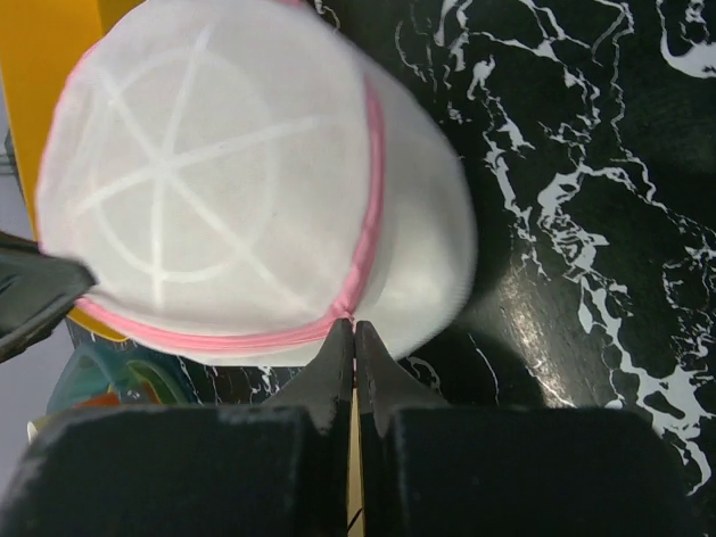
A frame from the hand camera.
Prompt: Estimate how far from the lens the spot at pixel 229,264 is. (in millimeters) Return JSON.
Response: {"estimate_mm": 180}

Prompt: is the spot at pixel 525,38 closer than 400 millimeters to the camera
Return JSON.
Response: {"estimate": true}

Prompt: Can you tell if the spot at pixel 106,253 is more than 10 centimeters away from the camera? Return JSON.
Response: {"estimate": true}

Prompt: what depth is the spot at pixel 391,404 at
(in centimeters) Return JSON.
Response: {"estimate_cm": 7.8}

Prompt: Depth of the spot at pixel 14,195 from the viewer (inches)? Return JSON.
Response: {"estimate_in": 33.5}

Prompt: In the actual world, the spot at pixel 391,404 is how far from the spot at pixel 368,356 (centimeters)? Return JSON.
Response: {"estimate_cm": 2.8}

